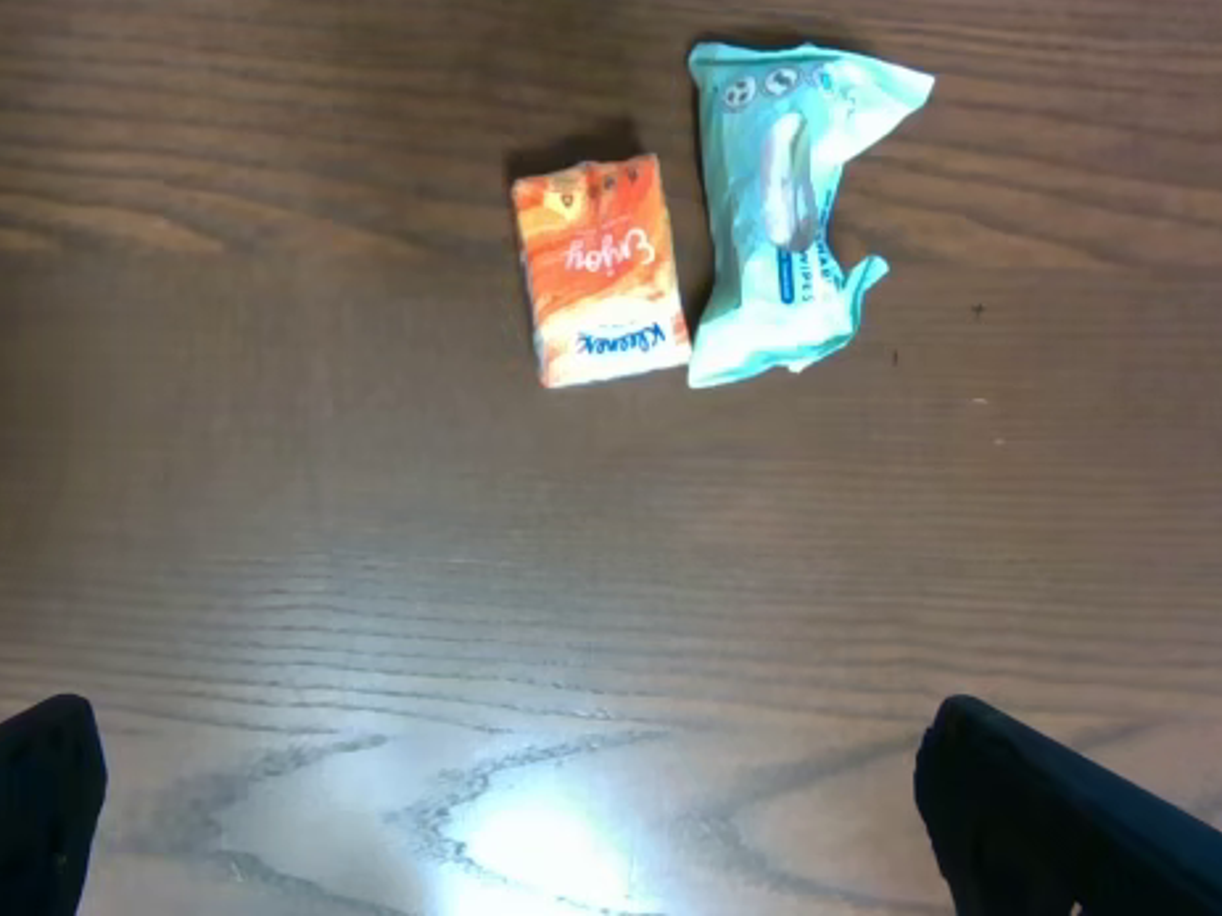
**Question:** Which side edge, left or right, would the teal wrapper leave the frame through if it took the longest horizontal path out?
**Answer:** left

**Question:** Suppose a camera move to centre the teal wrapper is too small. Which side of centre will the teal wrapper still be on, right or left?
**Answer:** right

